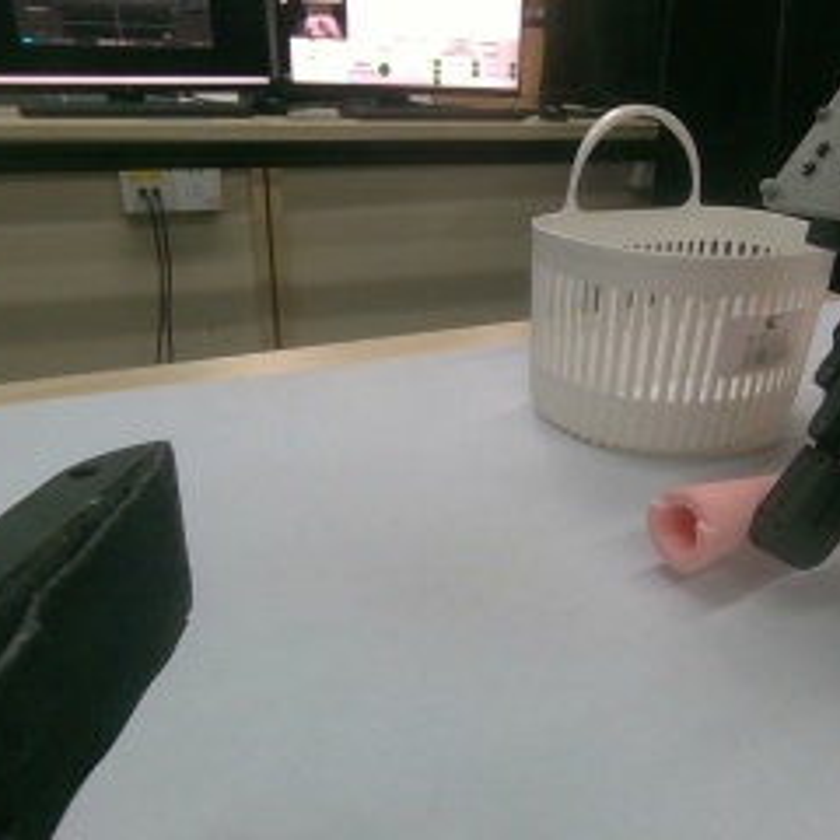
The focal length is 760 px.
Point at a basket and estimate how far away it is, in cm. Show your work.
Pixel: (673, 334)
Edges: (533, 249), (813, 325)
Size in the image = sqrt((813 - 533)^2 + (325 - 249)^2) = 290 px
Physical size: about 13.9 cm
Distance from the camera = focal length * physical size / size in the image = 760 * 13.9 / 290 = 36.4 cm
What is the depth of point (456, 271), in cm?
168.3
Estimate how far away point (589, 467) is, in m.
0.36
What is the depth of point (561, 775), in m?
0.20
